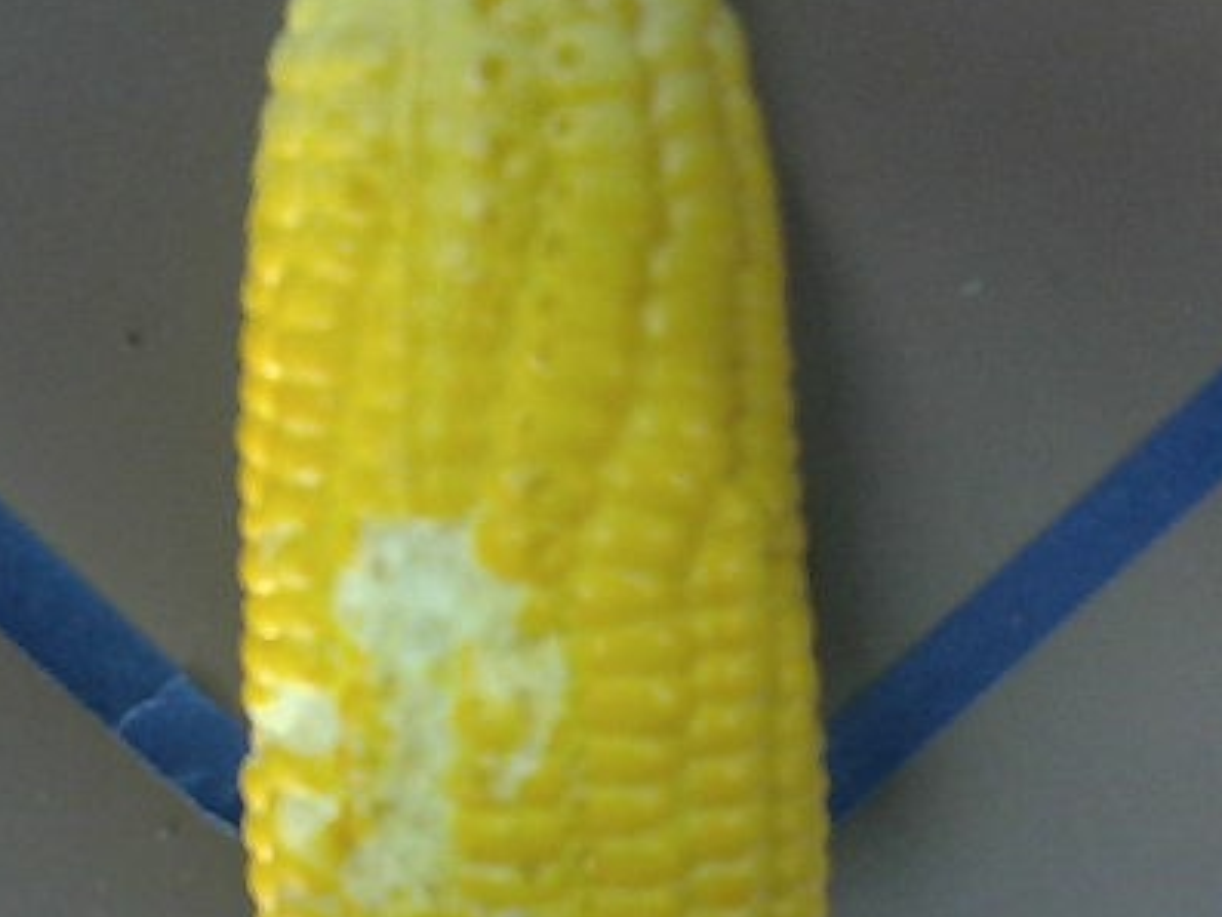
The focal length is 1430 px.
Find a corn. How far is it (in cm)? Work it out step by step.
Location: (530, 783)
Opposite edges: (244, 626), (807, 617)
Size in the image = sqrt((807 - 244)**2 + (626 - 617)**2) = 563 px
Real size ~ 4.6 cm
Distance from the camera = focal length * real size / size in the image = 1430 * 4.6 / 563 = 11.7 cm
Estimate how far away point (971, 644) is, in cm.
15.4
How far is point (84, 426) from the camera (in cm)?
13.9
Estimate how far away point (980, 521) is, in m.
0.150
